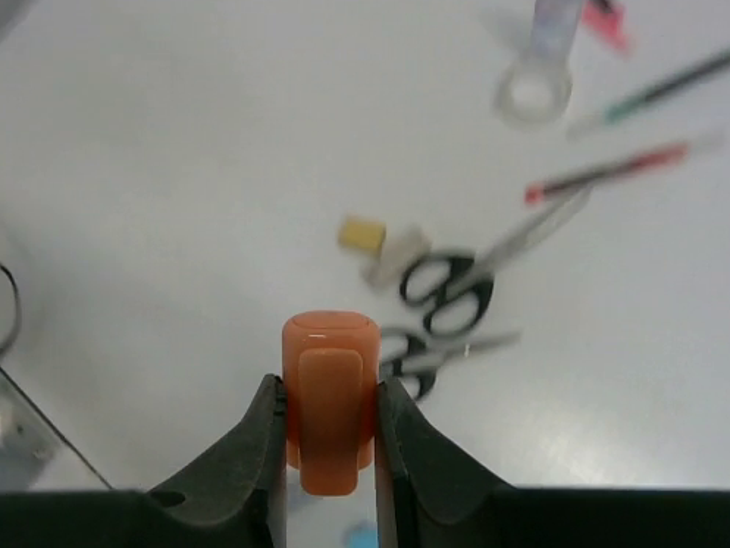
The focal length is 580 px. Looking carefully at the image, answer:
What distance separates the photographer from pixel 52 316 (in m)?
0.483

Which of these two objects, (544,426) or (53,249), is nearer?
(544,426)

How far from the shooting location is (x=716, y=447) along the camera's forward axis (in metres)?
0.369

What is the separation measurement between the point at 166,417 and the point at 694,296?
0.392 m

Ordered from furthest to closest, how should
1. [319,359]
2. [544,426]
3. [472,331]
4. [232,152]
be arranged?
[232,152], [472,331], [544,426], [319,359]

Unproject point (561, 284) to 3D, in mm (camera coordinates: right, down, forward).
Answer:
(140, 8, 415)

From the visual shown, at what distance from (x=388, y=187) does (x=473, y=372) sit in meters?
0.158

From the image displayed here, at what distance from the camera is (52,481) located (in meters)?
0.438

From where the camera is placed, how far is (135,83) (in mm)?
537

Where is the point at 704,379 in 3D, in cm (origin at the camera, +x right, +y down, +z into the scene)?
(22.2, 6.9, 38.2)

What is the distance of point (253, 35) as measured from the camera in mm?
526

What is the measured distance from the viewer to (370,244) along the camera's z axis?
439 millimetres

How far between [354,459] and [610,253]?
33.3 centimetres

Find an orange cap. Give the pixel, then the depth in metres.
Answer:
(332, 415), 0.135 metres

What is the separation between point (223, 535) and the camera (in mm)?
56

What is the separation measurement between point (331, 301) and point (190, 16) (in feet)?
1.038

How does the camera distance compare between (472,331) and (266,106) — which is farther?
(266,106)

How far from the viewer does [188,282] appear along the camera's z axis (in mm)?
469
